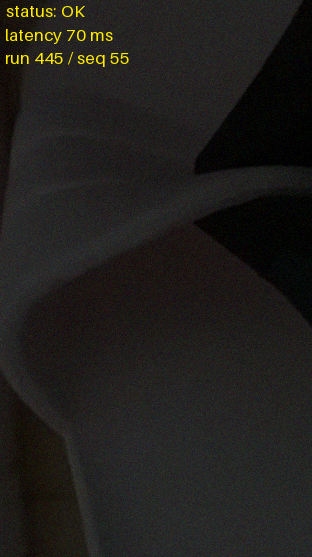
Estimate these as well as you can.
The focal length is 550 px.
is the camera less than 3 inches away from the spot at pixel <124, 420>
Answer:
No.
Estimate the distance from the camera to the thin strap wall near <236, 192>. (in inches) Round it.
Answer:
3
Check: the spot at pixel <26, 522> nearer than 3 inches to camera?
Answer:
No.
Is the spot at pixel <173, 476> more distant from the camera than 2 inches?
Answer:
Yes.
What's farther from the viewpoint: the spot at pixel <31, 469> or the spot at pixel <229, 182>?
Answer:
spot at pixel <31, 469>
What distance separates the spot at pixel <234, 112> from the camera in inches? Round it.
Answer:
3
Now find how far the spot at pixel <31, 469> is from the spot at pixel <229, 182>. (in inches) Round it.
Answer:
4
